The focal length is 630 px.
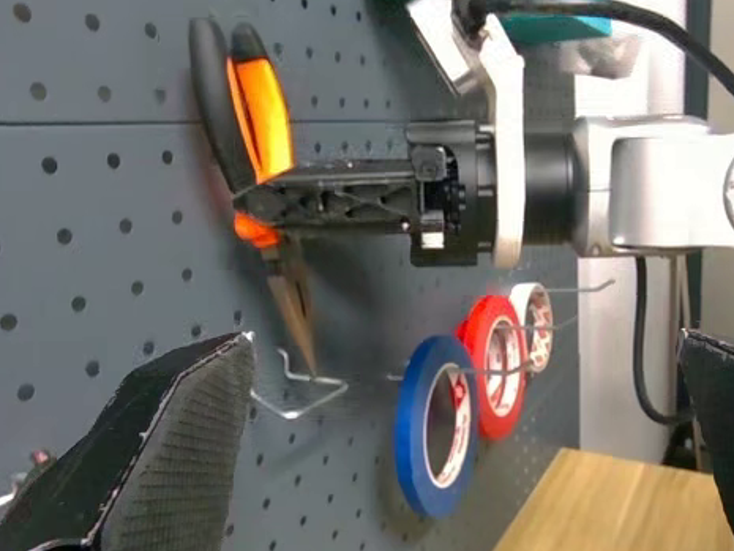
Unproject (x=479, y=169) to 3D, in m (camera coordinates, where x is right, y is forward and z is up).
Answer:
(0.045, 0.249, 0.042)

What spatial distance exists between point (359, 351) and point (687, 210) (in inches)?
7.48

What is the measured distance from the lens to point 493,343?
49.2 cm

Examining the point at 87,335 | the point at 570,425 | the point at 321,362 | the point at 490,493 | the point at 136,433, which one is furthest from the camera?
the point at 570,425

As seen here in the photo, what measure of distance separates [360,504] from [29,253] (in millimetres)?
238

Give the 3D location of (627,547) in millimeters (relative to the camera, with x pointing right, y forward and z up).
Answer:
(236, 537, -247)

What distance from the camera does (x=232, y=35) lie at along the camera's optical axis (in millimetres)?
262

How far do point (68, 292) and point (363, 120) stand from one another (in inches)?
7.77

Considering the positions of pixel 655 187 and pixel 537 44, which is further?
pixel 537 44

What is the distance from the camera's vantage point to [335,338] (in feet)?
1.105

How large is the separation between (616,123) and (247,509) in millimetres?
237

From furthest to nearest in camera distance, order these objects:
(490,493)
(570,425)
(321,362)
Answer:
(570,425)
(490,493)
(321,362)

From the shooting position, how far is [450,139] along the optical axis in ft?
0.817

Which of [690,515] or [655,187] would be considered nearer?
[655,187]

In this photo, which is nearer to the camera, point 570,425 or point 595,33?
point 595,33

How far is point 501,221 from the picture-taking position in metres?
0.250

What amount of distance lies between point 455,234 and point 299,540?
18.6 cm

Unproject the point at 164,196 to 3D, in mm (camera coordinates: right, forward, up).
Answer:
(-78, 249, 31)

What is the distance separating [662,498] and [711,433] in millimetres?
607

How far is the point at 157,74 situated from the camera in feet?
0.803

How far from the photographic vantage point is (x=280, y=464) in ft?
1.007

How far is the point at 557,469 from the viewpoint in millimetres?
671

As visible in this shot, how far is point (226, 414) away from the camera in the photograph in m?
0.094
